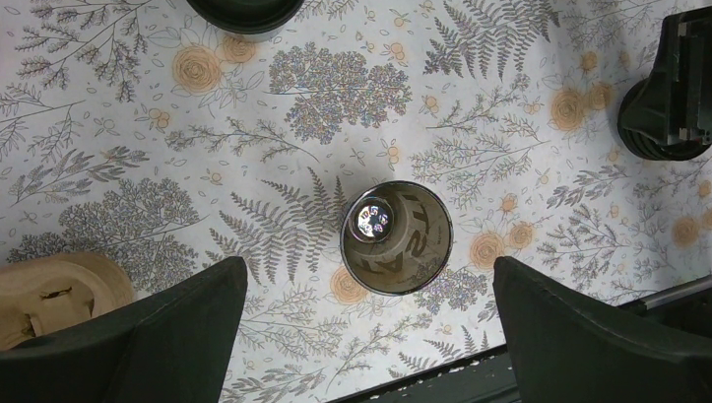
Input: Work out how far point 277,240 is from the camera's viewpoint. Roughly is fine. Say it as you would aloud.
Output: Forty centimetres.
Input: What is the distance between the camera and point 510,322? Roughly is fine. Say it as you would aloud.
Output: Thirteen centimetres.
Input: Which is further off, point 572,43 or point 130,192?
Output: Point 572,43.
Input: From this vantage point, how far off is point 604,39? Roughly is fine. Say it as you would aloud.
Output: Forty-four centimetres.
